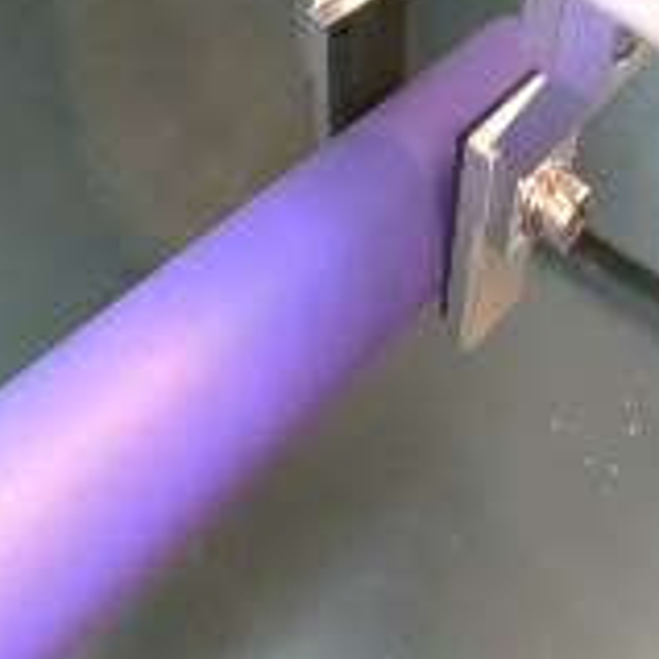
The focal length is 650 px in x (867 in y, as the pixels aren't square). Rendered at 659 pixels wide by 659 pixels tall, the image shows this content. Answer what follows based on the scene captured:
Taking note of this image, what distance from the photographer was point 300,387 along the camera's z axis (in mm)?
126

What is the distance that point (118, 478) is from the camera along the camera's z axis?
4.28 inches

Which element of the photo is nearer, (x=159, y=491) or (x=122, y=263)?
(x=159, y=491)

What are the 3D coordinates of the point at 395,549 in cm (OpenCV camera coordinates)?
(1.9, 4.7, 18.1)

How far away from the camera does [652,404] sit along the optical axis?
0.199 m

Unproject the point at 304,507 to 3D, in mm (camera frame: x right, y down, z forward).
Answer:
(-7, 39, 188)

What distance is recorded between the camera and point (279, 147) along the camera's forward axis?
9.24 inches

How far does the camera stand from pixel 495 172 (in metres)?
0.118

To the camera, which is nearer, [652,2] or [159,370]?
[652,2]

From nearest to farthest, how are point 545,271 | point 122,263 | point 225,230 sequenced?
point 225,230
point 122,263
point 545,271

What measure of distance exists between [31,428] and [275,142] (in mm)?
143

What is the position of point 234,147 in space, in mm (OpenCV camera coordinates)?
(-32, -46, 224)

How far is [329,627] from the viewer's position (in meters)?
0.172

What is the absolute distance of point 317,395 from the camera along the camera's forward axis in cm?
13.0

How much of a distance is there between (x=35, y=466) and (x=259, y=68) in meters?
0.152

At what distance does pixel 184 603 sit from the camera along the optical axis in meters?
0.177

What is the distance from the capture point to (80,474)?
0.350 feet

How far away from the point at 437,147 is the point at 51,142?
11.5 centimetres

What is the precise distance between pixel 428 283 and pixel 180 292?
0.053 meters

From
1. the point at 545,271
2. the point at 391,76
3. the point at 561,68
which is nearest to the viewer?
the point at 561,68

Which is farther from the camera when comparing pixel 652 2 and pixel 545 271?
pixel 545 271

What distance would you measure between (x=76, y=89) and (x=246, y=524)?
107 millimetres

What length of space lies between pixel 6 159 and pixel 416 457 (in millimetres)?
132
